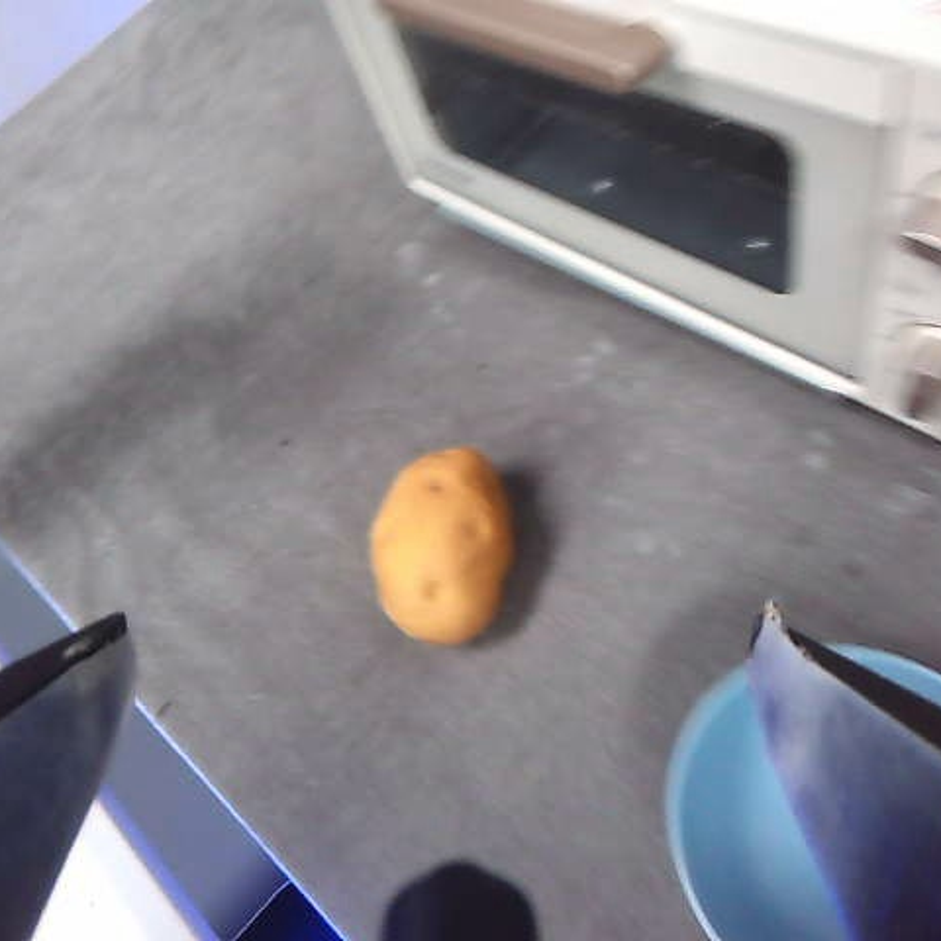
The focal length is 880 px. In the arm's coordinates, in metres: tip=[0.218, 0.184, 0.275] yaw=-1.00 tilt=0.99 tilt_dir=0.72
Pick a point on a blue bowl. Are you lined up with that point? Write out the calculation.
Blue bowl: pixel (753, 883)
Going straight down, the gripper lands at: (586, 914)
Gap right in the image: about 0.036 m
Gap up in the image: about -0.038 m, ignoring height (the point only appears above the landing spot because of the viewpoint)
Image right, in the arm's axes = (cos(yaw), sin(yaw)) = (cos(-1.00), sin(-1.00)) = (0.540, -0.841)
Image up, in the arm's axes = (-sin(yaw), cos(yaw)) = (0.841, 0.540)
Move = gap right * image right + gap up * image up = 0.036 * (0.540, -0.841) + (-0.038) * (0.841, 0.540) = (-0.013, -0.051) m
Goal = tip + move = (0.218, 0.184) + (-0.013, -0.051) = (0.205, 0.133) m
Distance to move = sqrt((-0.013)^2 + (-0.051)^2) = 0.053 m
Lined up (within 0.02 m)? 0.053 >= 0.02, so no
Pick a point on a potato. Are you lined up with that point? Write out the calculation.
Potato: pixel (440, 538)
Going straight down, the gripper lands at: (586, 914)
Gap right in the image: about -0.048 m
Gap up in the image: about 0.140 m
Image right, in the arm's axes = (cos(yaw), sin(yaw)) = (cos(-1.00), sin(-1.00)) = (0.540, -0.841)
Image up, in the arm's axes = (-sin(yaw), cos(yaw)) = (0.841, 0.540)
Move = gap right * image right + gap up * image up = -0.048 * (0.540, -0.841) + 0.140 * (0.841, 0.540) = (0.092, 0.116) m
Goal = tip + move = (0.218, 0.184) + (0.092, 0.116) = (0.310, 0.300) m
Distance to move = sqrt(0.092^2 + 0.116^2) = 0.148 m
Lined up (within 0.02 m)? 0.148 >= 0.02, so no
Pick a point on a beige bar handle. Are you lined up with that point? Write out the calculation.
Beige bar handle: pixel (593, 49)
Going straight down, the gripper lands at: (586, 914)
Gap right in the image: about 0.038 m
Gap up in the image: about 0.241 m
Image right, in the arm's axes = (cos(yaw), sin(yaw)) = (cos(-1.00), sin(-1.00)) = (0.540, -0.841)
Image up, in the arm's axes = (-sin(yaw), cos(yaw)) = (0.841, 0.540)
Move = gap right * image right + gap up * image up = 0.038 * (0.540, -0.841) + 0.241 * (0.841, 0.540) = (0.223, 0.098) m
Goal = tip + move = (0.218, 0.184) + (0.223, 0.098) = (0.441, 0.282) m
Distance to move = sqrt(0.223^2 + 0.098^2) = 0.244 m
Lined up (within 0.02 m)? 0.244 >= 0.02, so no
